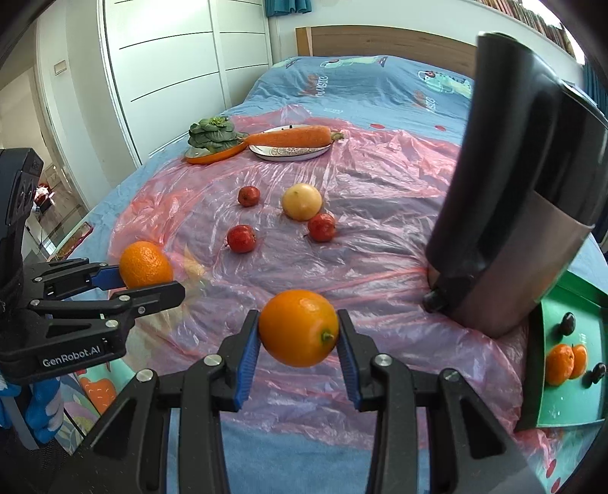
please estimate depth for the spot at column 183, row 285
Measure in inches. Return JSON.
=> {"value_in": 10.0}
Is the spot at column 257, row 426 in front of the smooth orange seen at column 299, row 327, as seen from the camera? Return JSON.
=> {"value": false}
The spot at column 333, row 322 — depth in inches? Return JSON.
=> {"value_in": 3.9}
